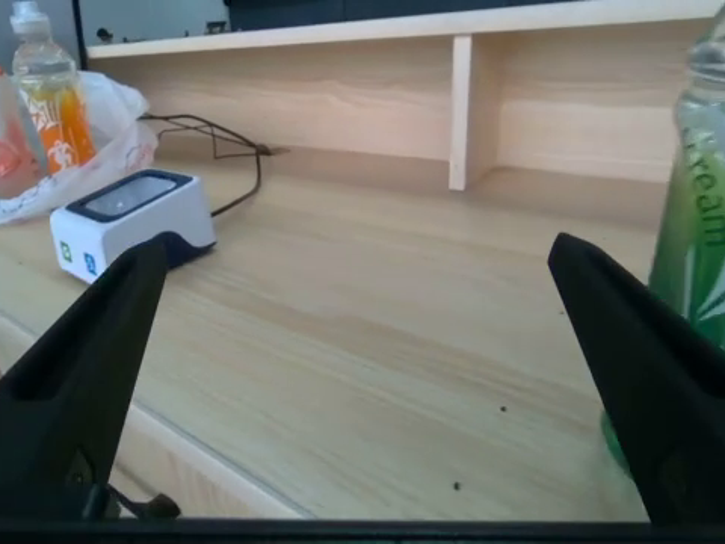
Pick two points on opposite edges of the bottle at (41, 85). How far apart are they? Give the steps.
Actual span ≈ 6.9 cm
Opposite edges: (22, 93), (77, 73)
Span in the image = √((77 - 22)² + (93 - 73)²) = 59 px
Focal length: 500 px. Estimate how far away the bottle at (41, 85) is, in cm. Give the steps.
Depth = focal length · actual span / span in the image = 500 · 6.9 / 59 = 58.5 cm
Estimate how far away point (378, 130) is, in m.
0.681
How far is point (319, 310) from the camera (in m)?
0.336
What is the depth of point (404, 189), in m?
0.539
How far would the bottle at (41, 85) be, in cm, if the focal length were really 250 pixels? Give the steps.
Depth = focal length · actual span / span in the image = 250 · 6.9 / 59 = 29.2 cm
